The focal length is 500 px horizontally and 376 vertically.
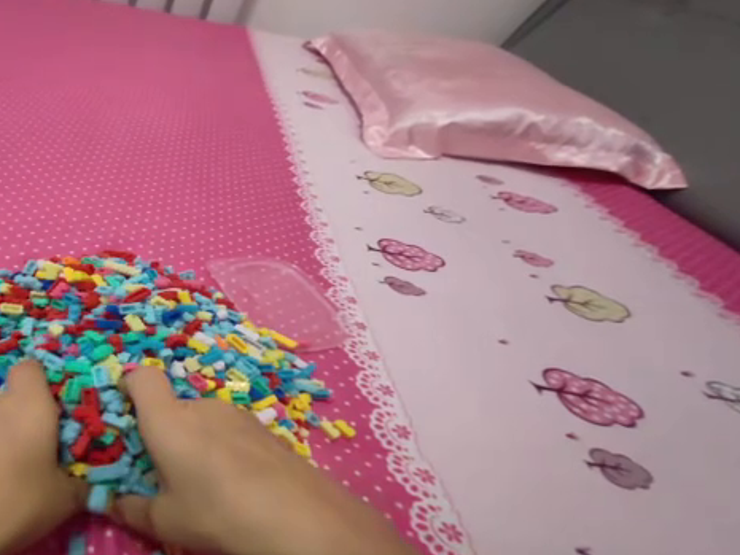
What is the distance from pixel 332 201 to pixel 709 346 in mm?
412

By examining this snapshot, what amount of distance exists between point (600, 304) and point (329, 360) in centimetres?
37.9

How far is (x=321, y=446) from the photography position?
0.333 metres

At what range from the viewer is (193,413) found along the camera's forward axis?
0.204 m

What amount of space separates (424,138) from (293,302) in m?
0.587

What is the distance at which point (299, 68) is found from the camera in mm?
1174

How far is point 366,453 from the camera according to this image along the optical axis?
34.3 centimetres

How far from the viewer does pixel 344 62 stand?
4.014 ft

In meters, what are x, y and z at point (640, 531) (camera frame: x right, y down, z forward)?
(0.151, 0.207, 0.401)

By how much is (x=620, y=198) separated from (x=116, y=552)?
39.15 inches

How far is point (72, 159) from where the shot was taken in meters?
0.485

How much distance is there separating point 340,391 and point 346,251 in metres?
0.233

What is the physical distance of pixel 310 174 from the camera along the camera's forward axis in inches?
27.55

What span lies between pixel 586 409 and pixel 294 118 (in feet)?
2.251

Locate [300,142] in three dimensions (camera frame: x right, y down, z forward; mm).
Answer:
(-100, -270, 791)

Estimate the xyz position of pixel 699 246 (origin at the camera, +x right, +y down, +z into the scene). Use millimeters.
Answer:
(407, -54, 930)

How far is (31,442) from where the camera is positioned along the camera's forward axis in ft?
0.535

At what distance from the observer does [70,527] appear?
20.4 centimetres
